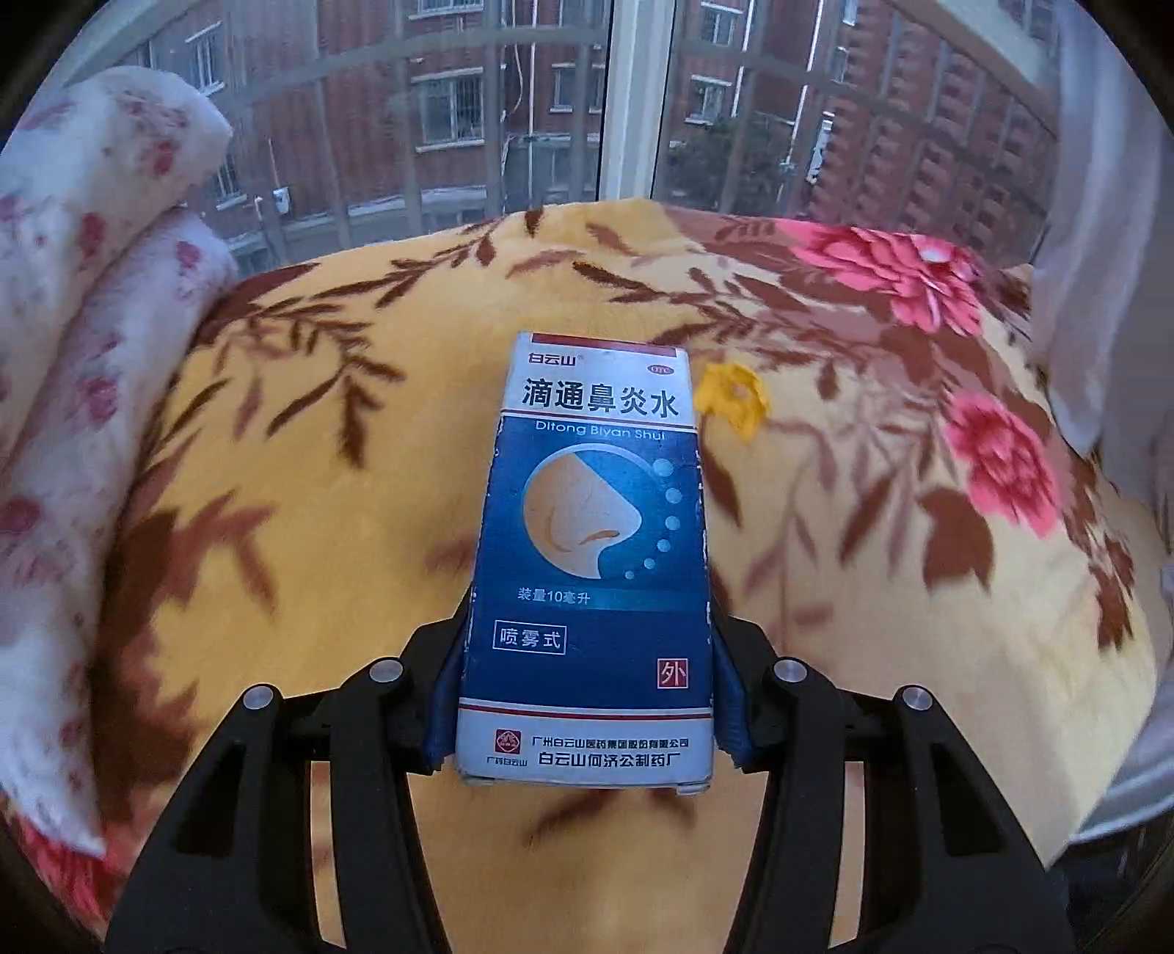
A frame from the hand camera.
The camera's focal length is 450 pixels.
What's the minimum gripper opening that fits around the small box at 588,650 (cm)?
4.9 centimetres
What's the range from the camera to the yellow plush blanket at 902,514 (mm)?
251 millimetres
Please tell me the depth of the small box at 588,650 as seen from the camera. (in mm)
83 millimetres
